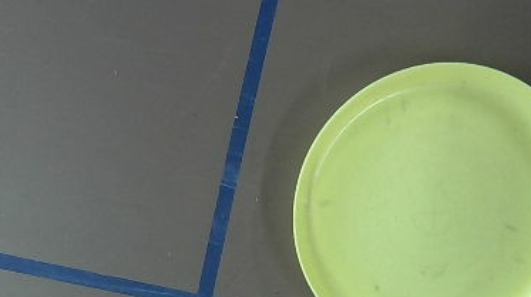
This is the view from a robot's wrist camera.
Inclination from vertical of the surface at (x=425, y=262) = 89°
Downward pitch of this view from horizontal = 84°
